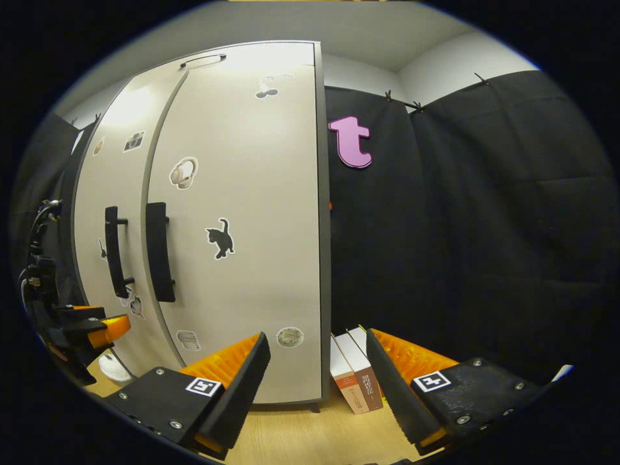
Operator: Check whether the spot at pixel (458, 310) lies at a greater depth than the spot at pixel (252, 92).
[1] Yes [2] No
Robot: 1
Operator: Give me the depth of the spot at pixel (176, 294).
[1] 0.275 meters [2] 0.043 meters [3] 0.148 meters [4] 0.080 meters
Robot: 1
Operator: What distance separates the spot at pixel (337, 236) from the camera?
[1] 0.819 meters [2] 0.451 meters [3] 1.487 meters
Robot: 1
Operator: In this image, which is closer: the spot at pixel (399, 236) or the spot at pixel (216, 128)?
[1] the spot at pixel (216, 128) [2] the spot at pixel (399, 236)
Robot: 1
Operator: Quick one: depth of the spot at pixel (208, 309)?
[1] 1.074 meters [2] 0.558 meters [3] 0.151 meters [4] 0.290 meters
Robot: 4
